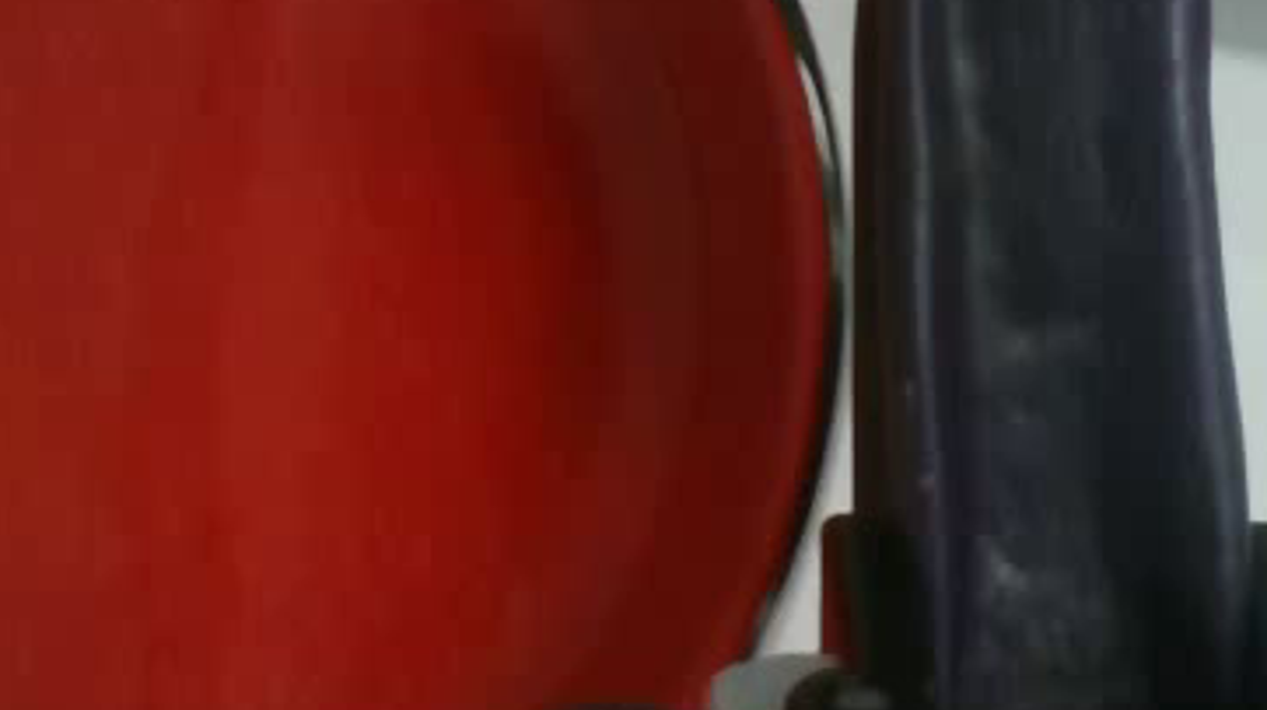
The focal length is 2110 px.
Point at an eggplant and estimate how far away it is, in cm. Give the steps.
Location: (1048, 410)
Edges: (863, 185), (1213, 182)
Span in pixels = sqrt((1213 - 863)^2 + (185 - 182)^2) = 350 px
Real span ≈ 2.9 cm
Depth = focal length * real span / span in pixels = 2110 * 2.9 / 350 = 17.5 cm
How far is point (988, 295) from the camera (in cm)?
17.5
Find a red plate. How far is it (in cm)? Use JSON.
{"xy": [232, 12], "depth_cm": 33.5}
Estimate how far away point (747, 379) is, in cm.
31.3
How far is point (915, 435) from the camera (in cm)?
17.5
